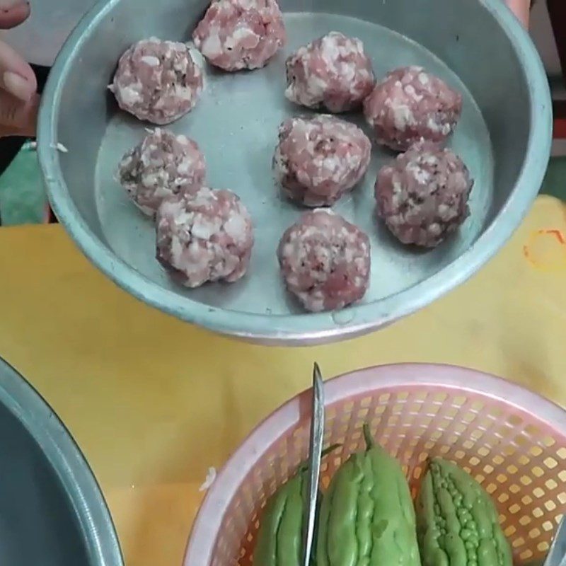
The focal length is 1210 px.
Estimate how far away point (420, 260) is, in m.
0.557
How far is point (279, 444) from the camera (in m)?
0.472
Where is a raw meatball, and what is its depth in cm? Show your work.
Location: (424, 194)
Endpoints: (404, 243), (442, 149)
Size in the image = √((442 − 404)² + (243 − 149)²) = 101 px
True size ≈ 4.5 cm
Depth = focal length × true size / size in the image = 1210 × 4.5 / 101 = 53.9 cm
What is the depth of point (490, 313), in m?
0.561
